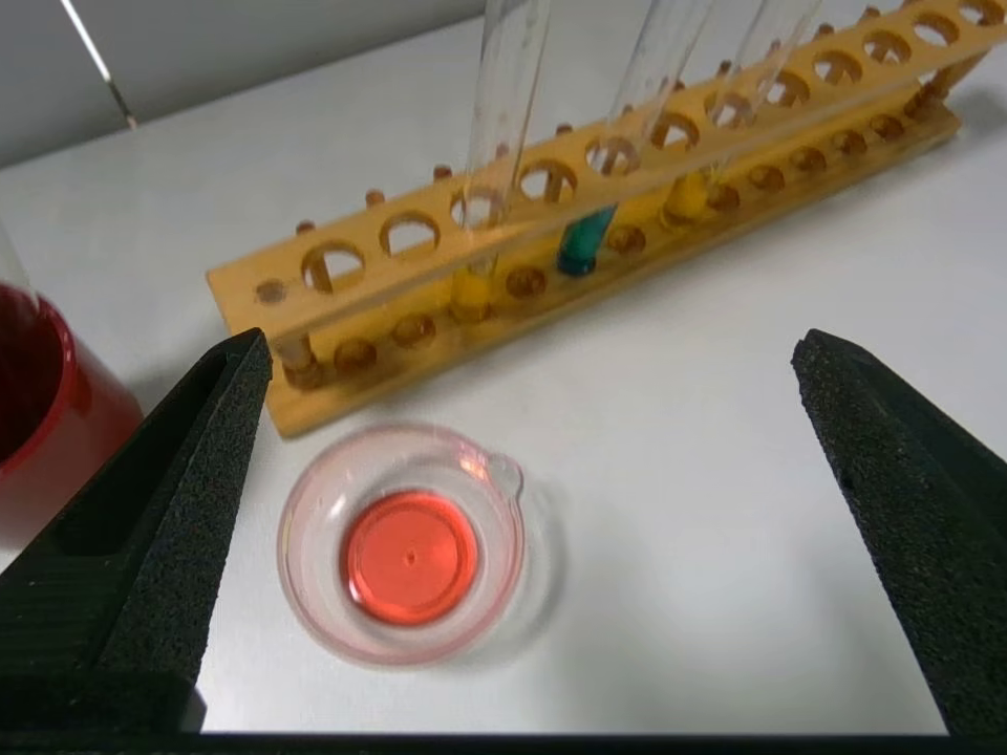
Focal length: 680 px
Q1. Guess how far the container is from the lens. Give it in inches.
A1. 11.2

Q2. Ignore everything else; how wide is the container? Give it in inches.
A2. 4.0

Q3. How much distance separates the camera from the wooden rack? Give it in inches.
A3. 10.6

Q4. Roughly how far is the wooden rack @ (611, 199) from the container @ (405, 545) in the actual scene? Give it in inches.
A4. 6.5

